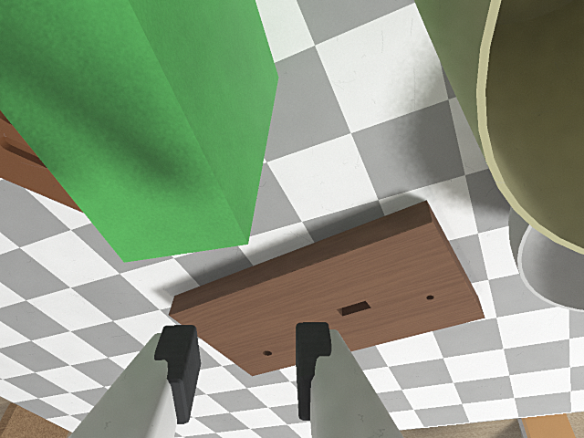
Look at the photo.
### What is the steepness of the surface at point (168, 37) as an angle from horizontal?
Approx. 90 deg.

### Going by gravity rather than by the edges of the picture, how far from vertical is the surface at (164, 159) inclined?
Approx. 90 deg.

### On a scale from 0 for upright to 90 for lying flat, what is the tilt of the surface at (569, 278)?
Approx. 13 deg.

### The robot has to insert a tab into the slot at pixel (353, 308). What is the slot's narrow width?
Approx. 1 centimeter.

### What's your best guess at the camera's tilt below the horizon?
Approx. 46 deg.

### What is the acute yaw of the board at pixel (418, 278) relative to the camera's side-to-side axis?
Approx. 32 deg.

